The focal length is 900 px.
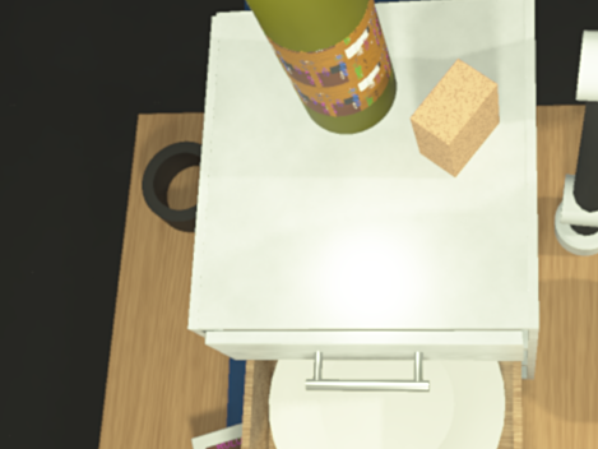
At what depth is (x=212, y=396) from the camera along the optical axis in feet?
3.64

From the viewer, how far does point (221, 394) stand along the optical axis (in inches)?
43.64

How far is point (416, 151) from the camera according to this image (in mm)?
803

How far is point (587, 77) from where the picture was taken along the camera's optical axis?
0.71 m

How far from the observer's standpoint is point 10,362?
1962 millimetres

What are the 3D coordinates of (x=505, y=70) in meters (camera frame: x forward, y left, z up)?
(0.806, -0.184, 0.137)

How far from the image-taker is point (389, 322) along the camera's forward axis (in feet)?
2.50

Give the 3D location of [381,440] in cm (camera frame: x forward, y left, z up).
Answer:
(92.9, -8.6, -22.5)

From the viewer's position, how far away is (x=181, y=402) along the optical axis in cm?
111.8

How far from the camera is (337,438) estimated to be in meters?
0.94
